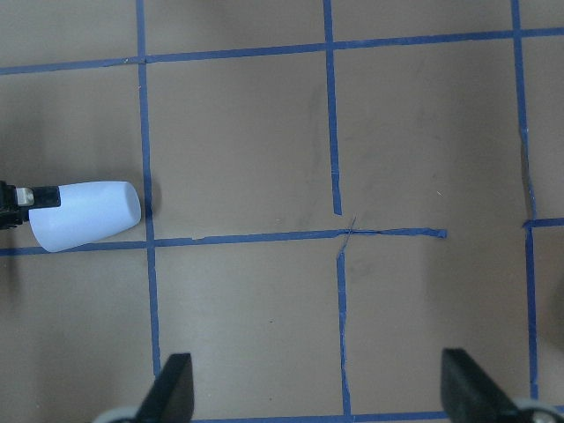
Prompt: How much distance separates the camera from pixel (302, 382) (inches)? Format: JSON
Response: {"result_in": 20.7}

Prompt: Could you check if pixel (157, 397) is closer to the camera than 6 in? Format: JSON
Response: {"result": true}

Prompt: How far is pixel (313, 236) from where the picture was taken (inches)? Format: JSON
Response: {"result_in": 20.6}

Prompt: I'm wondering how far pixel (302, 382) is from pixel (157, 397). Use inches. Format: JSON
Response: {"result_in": 17.5}

